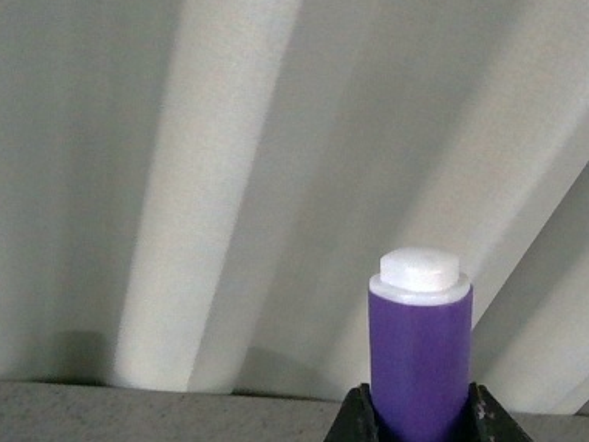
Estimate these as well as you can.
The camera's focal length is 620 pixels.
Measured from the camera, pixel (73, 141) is 340 millimetres away.
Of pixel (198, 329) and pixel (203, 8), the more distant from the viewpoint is pixel (198, 329).
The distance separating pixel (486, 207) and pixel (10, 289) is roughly 279 millimetres.
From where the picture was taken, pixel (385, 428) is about 87 millimetres away.
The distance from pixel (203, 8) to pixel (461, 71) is 147 millimetres.
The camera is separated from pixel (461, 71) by 340 millimetres.
